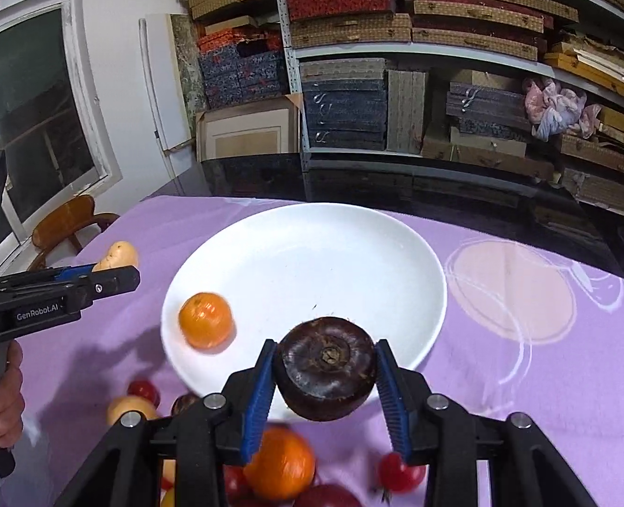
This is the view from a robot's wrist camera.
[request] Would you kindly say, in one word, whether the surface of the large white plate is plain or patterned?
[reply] Plain
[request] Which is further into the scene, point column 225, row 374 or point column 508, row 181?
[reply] Point column 508, row 181
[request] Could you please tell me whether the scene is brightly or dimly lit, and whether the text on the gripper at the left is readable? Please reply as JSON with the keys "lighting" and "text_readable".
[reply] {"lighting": "bright", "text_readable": true}
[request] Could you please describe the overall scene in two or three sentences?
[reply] A gripper with blue pads holds a round, dark brown item over a table, while another gripper at the left holds a small, pale tan item. The table also has a white dish and an assortment of round, colourful produce on it. Behind it are shelves stacked with boxes, and there is a window and a wooden chair at the left.
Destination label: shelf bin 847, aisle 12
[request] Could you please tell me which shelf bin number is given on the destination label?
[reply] The label gives shelf bin 847.
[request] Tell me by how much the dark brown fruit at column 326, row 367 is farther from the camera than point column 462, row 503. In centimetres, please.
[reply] About 6.7 centimetres
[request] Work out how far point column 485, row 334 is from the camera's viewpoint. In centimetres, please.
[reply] About 21.3 centimetres
